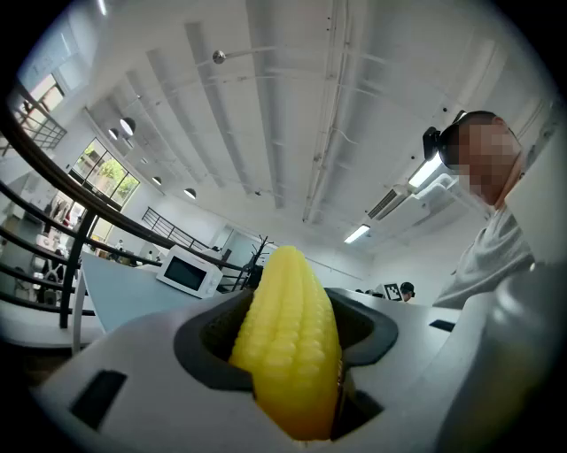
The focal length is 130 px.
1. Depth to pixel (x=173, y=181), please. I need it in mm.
6238 millimeters
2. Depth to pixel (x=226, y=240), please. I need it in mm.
6230 millimeters
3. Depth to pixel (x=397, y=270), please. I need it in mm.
2821 millimeters
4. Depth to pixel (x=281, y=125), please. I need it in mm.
2306 millimeters
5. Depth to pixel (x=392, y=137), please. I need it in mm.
1466 millimeters
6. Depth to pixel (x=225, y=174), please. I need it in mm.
4885 millimeters
